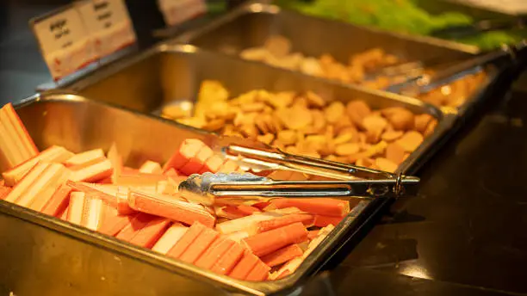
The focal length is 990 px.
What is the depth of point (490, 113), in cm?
96.4
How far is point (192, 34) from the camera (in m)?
1.04
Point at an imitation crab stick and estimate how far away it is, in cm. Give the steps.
Location: (170, 208)
Edge pixels: (128, 197), (214, 219)
Size in pixels = √((214 - 128)² + (219 - 197)²) = 89 px
Physical size ≈ 6.3 cm
Distance from the camera = focal length · physical size / size in pixels = 990 · 6.3 / 89 = 70.1 cm
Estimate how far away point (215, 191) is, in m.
0.70
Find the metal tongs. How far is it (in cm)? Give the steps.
Location: (294, 188)
Edge pixels: (184, 181), (418, 181)
Size in pixels = 418 - 184 = 234 px
Physical size ≈ 16.8 cm
Distance from the camera = focal length · physical size / size in pixels = 990 · 16.8 / 234 = 71.1 cm
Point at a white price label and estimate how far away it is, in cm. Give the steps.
Location: (64, 42)
Edge pixels: (55, 13), (73, 71)
Size in pixels = √((73 - 55)² + (71 - 13)²) = 61 px
Physical size ≈ 5.4 cm
Distance from the camera = focal length · physical size / size in pixels = 990 · 5.4 / 61 = 87.6 cm
